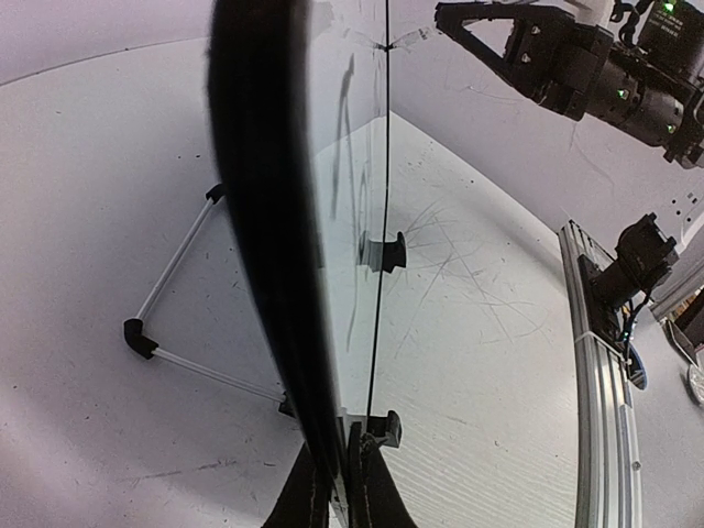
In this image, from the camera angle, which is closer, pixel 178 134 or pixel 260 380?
pixel 260 380

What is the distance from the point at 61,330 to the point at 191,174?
179 mm

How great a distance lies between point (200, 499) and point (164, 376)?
7.1 centimetres

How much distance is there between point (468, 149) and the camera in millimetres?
639

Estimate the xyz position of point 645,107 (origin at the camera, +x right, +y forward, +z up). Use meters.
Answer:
(0.220, 0.195, 0.109)

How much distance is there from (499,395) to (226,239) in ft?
0.859

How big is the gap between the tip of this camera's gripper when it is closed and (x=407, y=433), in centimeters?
15.8

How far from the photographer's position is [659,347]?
552mm

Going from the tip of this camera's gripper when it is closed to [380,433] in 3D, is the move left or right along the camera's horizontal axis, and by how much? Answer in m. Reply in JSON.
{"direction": "right", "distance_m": 0.021}

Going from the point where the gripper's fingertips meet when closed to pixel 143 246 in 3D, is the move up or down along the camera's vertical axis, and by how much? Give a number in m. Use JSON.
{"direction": "up", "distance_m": 0.059}

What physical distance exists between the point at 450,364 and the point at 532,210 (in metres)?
0.488

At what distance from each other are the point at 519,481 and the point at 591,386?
0.605ft

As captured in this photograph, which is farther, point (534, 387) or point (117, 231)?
point (534, 387)

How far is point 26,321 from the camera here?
0.162 m

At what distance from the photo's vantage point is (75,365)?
0.164m

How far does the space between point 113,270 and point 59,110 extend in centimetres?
21.5

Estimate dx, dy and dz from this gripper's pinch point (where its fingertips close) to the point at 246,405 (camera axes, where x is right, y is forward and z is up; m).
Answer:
(-0.055, 0.105, -0.033)

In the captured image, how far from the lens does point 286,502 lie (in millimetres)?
60

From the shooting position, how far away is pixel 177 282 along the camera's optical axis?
232mm

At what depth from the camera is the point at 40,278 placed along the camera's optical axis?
0.181 meters

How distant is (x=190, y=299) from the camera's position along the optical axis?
22.8 cm

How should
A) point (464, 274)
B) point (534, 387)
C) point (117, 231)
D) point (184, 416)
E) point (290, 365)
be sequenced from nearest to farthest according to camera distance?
point (290, 365)
point (184, 416)
point (117, 231)
point (534, 387)
point (464, 274)

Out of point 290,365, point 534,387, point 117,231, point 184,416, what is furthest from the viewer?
point 534,387

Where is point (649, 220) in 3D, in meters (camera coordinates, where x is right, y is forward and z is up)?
(0.432, 0.403, 0.051)

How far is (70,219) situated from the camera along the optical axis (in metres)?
0.219

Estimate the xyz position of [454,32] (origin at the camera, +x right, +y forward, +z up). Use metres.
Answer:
(0.074, 0.209, 0.148)

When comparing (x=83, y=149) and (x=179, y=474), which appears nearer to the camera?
(x=179, y=474)
